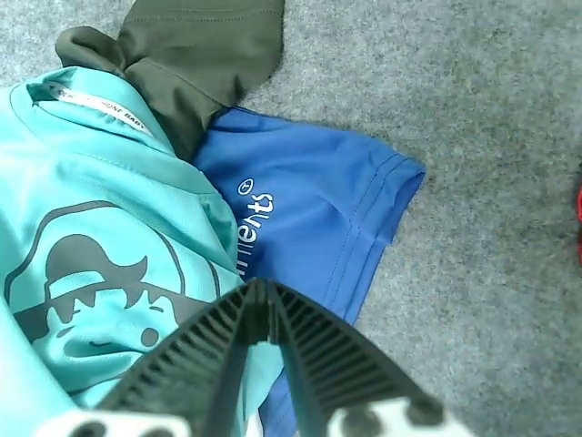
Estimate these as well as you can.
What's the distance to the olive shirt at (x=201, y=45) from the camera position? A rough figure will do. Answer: Roughly 0.27 metres.
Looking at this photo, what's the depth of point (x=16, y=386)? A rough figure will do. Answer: Roughly 0.18 metres.
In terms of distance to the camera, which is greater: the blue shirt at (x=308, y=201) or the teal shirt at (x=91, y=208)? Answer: The blue shirt.
